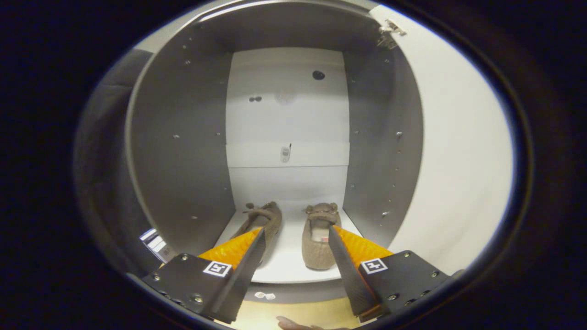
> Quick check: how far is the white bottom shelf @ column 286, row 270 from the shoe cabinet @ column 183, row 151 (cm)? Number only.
29.4
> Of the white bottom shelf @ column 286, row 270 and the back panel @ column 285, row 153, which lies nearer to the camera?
white bottom shelf
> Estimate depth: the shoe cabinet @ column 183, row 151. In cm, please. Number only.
19.1
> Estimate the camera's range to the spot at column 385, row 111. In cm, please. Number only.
21.2
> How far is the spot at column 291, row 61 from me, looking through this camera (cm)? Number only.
33.1
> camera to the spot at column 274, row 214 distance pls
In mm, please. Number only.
319
